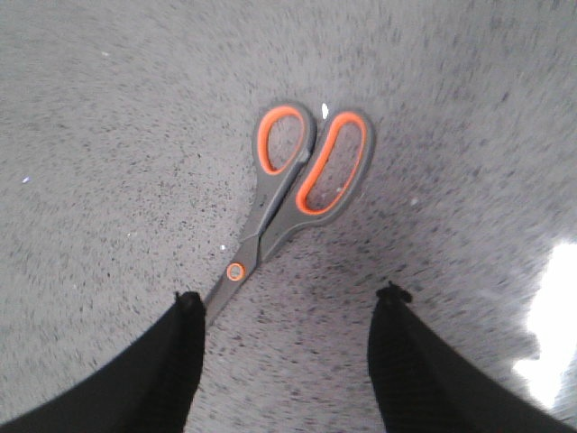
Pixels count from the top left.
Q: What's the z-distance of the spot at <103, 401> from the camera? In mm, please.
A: 67 mm
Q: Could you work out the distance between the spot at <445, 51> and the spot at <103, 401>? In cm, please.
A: 24.7 cm
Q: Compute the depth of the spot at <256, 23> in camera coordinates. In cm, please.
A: 30.2 cm
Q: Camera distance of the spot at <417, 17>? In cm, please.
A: 26.3 cm
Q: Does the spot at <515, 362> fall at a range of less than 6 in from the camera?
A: no
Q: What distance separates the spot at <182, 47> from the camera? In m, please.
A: 0.320 m
